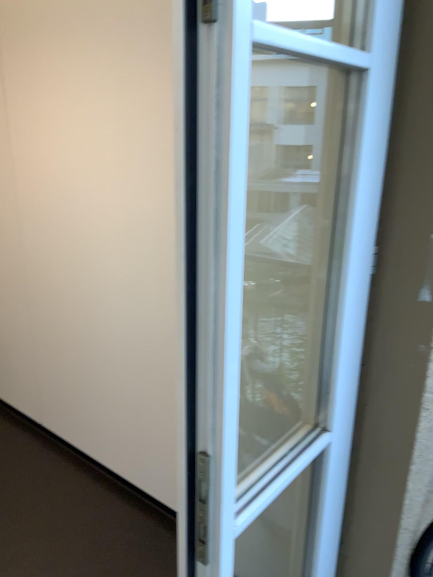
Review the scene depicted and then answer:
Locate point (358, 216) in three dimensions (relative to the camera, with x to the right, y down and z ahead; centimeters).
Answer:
(28, -13, 96)

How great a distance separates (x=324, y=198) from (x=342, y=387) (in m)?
0.47

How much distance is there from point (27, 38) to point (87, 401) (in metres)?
1.57

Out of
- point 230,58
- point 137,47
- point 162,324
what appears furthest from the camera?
point 162,324

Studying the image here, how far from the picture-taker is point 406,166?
1.03 meters

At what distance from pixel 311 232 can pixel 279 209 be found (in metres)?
0.18

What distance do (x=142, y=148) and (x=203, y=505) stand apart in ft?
3.96

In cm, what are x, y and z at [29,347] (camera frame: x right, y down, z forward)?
(-96, 34, 248)

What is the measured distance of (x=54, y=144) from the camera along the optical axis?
1.95m

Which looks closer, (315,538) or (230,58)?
(230,58)

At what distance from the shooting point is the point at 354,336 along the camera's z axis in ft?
3.65

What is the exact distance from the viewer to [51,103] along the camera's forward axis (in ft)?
6.22

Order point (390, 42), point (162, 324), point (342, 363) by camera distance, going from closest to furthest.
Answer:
point (390, 42) < point (342, 363) < point (162, 324)

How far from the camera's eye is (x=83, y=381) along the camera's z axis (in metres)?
2.23

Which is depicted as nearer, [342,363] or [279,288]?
[342,363]

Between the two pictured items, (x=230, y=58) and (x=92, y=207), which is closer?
(x=230, y=58)

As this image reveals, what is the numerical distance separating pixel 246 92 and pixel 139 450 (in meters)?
1.80

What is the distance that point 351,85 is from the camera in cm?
89

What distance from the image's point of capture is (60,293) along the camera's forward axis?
2174 mm

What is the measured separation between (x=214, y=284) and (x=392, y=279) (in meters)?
0.58

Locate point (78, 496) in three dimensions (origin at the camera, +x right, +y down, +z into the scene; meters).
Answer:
(-0.62, 0.97, 2.19)

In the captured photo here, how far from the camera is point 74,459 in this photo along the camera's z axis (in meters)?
2.43

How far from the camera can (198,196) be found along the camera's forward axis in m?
0.64
